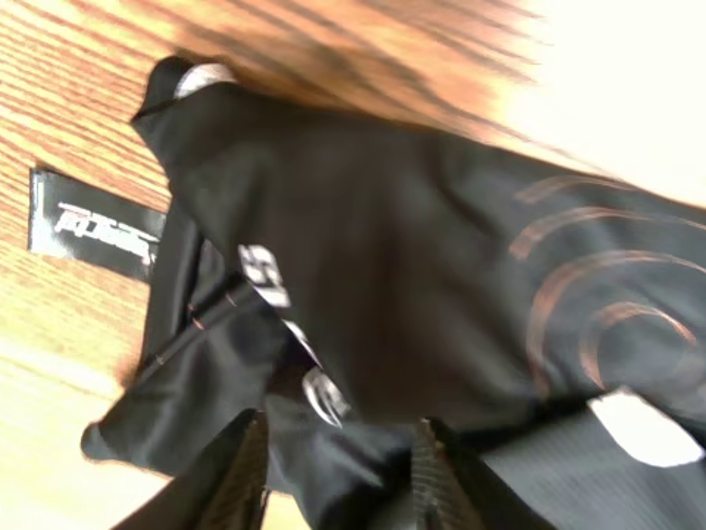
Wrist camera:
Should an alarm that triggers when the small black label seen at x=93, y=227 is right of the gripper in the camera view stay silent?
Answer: yes
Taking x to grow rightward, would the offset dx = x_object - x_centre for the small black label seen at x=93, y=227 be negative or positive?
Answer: negative
